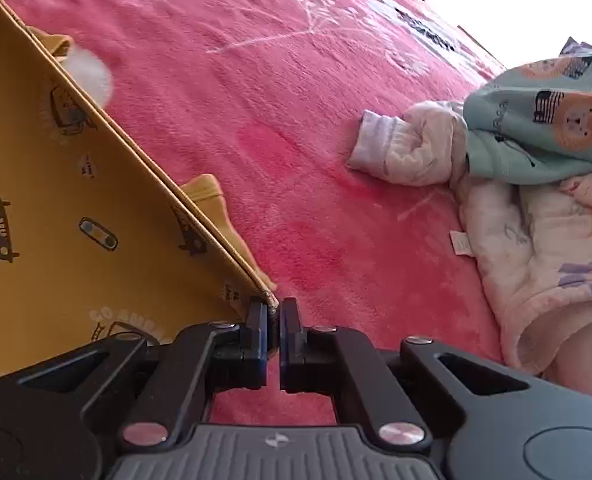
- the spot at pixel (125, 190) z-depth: 6.2 inches
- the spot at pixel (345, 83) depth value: 15.3 inches
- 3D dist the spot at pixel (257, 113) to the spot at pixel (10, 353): 9.0 inches
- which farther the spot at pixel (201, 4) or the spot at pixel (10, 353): the spot at pixel (201, 4)
